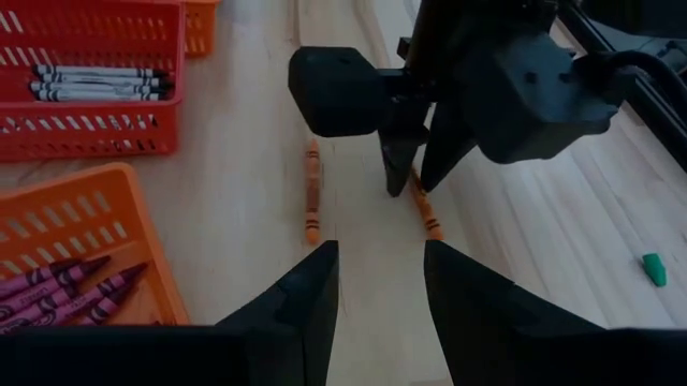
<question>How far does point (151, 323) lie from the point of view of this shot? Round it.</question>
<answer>around 18 centimeters</answer>
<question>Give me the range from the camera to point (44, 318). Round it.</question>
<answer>around 17 centimeters</answer>
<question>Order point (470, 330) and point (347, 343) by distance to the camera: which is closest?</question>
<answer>point (470, 330)</answer>
